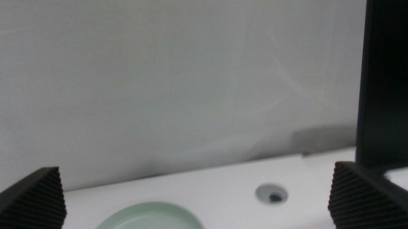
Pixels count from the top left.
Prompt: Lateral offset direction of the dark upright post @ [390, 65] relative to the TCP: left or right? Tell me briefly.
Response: From what I can see, right.

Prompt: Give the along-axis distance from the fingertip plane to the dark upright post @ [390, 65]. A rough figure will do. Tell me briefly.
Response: 30 cm in the pointing direction.

